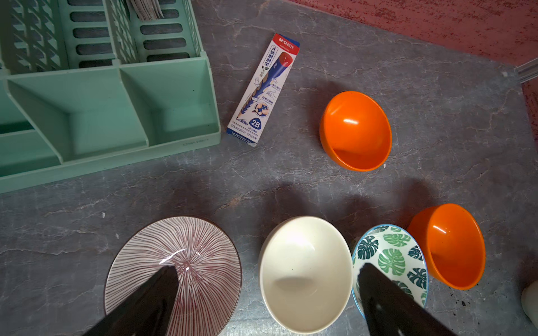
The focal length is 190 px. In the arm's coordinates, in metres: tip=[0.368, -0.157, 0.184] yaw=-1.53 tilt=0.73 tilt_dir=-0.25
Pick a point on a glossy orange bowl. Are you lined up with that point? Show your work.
Glossy orange bowl: at (445, 231)
Spot straight below the gripper: (236, 234)
Gap right in the picture ≈ 0.342 m
Gap up in the picture ≈ -0.002 m
Picture right, in the arm's axes = (cos(yaw), sin(yaw)) = (cos(-1.53), sin(-1.53)) = (0.041, -0.999)
Picture up, in the arm's axes = (-sin(yaw), cos(yaw)) = (0.999, 0.041)
Move = gap right × picture right + gap up × picture up = 0.342 × (0.041, -0.999) + (-0.002) × (0.999, 0.041) = (0.012, -0.342) m
Target = tip + move = (0.368, -0.157) + (0.012, -0.342) = (0.380, -0.499) m
Distance to move = √(0.012² + (-0.342)²) = 0.342 m
Lined up (within 0.02 m)? 0.342 ≥ 0.02, so no
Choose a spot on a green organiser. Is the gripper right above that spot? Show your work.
Green organiser: at (98, 107)
Spot straight below the gripper: (236, 234)
Gap right in the picture ≈ -0.164 m
Gap up in the picture ≈ 0.137 m
Picture right, in the arm's axes = (cos(yaw), sin(yaw)) = (cos(-1.53), sin(-1.53)) = (0.041, -0.999)
Picture up, in the arm's axes = (-sin(yaw), cos(yaw)) = (0.999, 0.041)
Move = gap right × picture right + gap up × picture up = -0.164 × (0.041, -0.999) + 0.137 × (0.999, 0.041) = (0.130, 0.169) m
Target = tip + move = (0.368, -0.157) + (0.130, 0.169) = (0.498, 0.012) m
Distance to move = √(0.130² + 0.169²) = 0.213 m
Lined up (within 0.02 m)? 0.213 ≥ 0.02, so no
